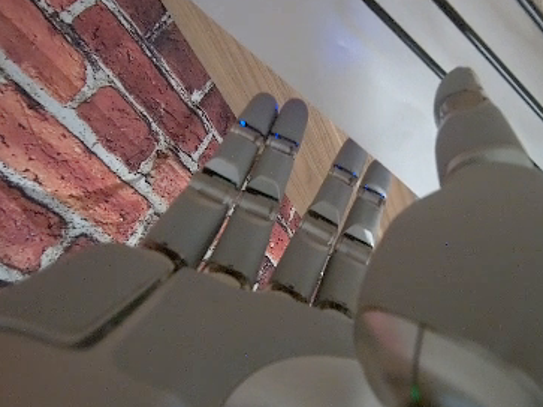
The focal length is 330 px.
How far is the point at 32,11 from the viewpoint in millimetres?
370

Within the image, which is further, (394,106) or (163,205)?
(163,205)

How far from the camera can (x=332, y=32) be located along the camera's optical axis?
14.3 cm

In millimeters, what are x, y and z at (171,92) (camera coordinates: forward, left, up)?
(476, 128, 136)

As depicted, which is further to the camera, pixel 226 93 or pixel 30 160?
pixel 226 93

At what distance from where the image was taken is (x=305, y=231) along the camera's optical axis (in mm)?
127

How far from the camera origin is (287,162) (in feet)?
0.429

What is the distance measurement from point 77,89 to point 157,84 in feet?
0.308

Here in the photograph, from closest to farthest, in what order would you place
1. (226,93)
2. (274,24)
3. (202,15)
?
(274,24) < (202,15) < (226,93)

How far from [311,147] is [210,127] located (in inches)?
6.08

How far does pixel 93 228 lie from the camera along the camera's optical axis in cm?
40.2

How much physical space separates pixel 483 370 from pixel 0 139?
1.371ft

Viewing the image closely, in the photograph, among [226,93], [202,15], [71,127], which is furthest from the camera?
[226,93]

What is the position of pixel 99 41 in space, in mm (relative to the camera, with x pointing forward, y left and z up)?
(412, 185, 166)

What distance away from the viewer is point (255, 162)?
0.129 metres

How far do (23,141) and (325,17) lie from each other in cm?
33.6

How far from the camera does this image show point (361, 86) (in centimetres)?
14.2

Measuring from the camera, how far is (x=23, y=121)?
36.2 cm

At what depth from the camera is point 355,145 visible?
5.68 inches

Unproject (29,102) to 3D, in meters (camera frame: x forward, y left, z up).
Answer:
(0.365, 0.226, 0.088)

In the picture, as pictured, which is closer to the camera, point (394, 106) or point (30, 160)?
point (394, 106)

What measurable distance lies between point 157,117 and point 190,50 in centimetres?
10.9

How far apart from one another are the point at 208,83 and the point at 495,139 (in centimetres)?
49.8
